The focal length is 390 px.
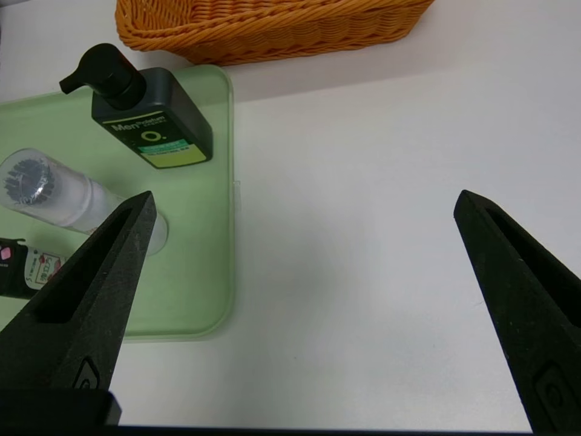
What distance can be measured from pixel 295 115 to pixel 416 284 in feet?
0.616

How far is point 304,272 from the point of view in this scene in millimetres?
330

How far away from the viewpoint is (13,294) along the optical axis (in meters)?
0.290

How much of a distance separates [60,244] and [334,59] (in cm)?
32.7

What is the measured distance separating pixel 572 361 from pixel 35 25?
61.9 cm

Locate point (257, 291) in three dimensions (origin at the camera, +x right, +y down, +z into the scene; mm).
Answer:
(-28, 62, 331)

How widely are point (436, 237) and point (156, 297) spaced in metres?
0.243

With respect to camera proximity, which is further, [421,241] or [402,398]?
[421,241]

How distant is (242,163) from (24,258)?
0.648 feet

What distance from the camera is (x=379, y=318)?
30.8 centimetres

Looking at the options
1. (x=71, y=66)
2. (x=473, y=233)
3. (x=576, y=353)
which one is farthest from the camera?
(x=71, y=66)

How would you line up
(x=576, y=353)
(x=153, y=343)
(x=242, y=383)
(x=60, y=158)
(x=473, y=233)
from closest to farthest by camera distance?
(x=576, y=353)
(x=473, y=233)
(x=242, y=383)
(x=153, y=343)
(x=60, y=158)

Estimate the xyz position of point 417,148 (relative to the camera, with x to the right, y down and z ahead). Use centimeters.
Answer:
(10.9, -6.0, 34.5)

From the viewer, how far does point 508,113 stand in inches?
13.41

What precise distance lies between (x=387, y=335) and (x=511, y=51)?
27.3 centimetres

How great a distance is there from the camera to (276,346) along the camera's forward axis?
12.42 inches

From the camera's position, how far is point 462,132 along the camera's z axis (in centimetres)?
34.3

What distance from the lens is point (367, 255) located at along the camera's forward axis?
32.5cm

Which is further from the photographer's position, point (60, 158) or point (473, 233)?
point (60, 158)

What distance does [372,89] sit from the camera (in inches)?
14.56

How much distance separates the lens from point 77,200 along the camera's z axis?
24.3 centimetres

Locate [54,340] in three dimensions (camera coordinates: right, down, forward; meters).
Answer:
(-0.042, 0.022, 0.067)

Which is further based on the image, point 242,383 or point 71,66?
point 71,66
